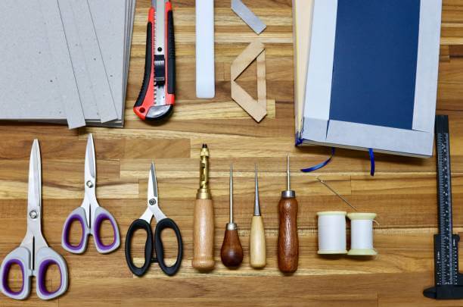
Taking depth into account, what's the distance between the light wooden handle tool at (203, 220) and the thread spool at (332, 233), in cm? Looks like 15.6 cm.
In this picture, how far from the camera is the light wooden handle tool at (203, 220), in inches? Approximately 33.7 in.
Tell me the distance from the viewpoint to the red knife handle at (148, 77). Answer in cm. Around 88.6 cm.
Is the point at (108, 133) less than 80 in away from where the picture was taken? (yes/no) yes
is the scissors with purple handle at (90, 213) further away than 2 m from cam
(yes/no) no
